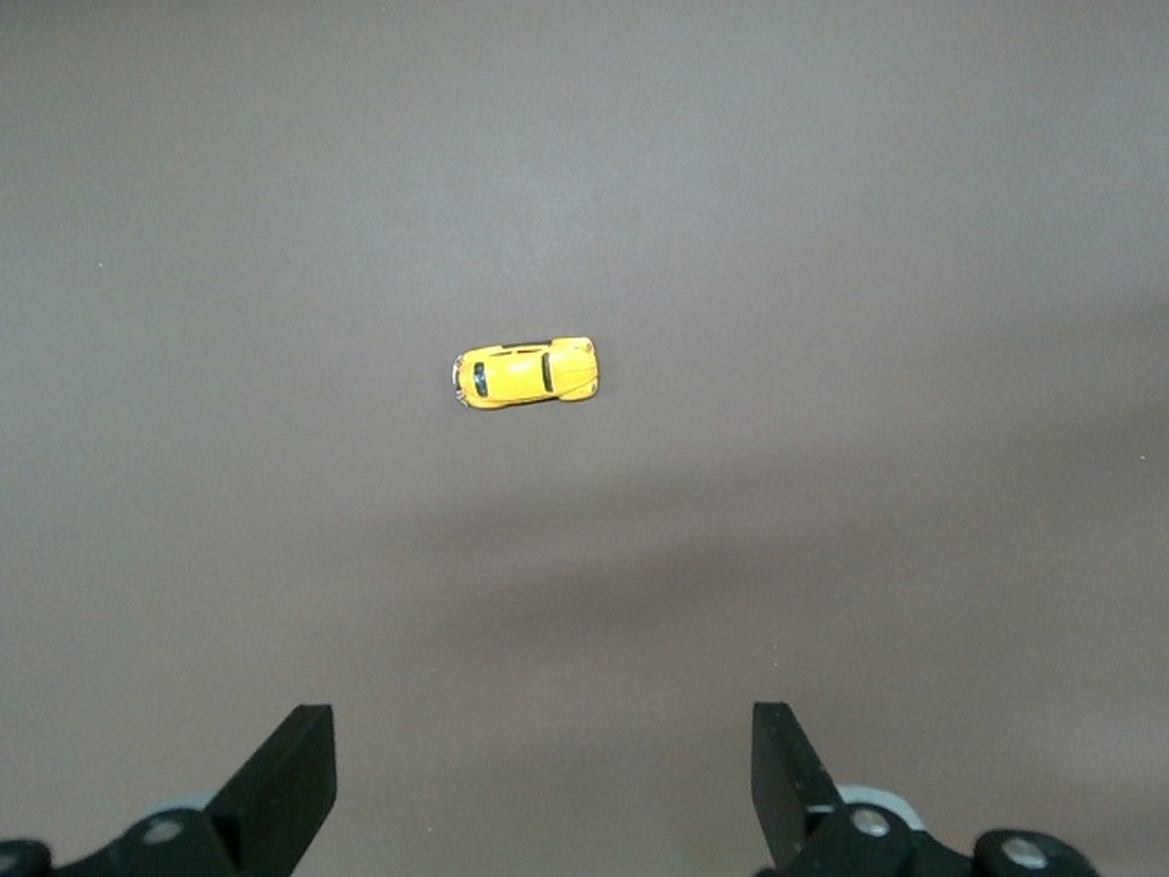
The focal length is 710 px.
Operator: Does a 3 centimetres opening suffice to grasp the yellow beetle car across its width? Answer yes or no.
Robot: No.
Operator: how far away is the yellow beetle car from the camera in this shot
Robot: 52.9 centimetres.
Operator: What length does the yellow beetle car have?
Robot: 11.1 centimetres.
